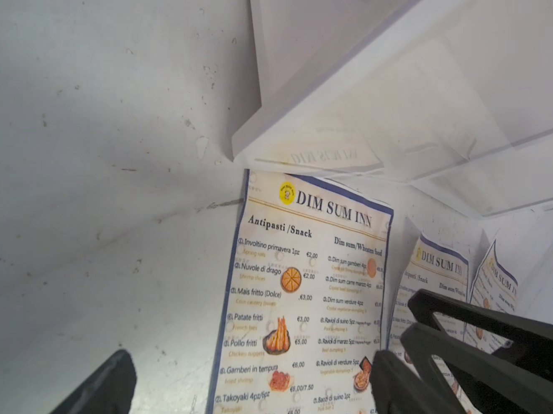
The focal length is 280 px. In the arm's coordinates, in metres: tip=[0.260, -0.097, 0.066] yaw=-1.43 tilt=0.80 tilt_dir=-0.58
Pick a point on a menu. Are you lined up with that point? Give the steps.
Menu: at (290, 397)
Spot straight below the gripper: (198, 326)
Gap right in the image ≈ 0.060 m
Gap up in the image ≈ -0.049 m
Image right, in the arm's axes = (cos(yaw), sin(yaw)) = (cos(-1.43), sin(-1.43)) = (0.140, -0.990)
Image up, in the arm's axes = (-sin(yaw), cos(yaw)) = (0.990, 0.140)
Move = gap right × image right + gap up × image up = 0.060 × (0.140, -0.990) + (-0.049) × (0.990, 0.140) = (-0.040, -0.066) m
New position = tip + move = (0.260, -0.097) + (-0.040, -0.066) = (0.220, -0.163) m
Length of the move = √((-0.040)² + (-0.066)²) = 0.077 m
Lined up (within 0.02 m)? 0.077 ≥ 0.02, so no
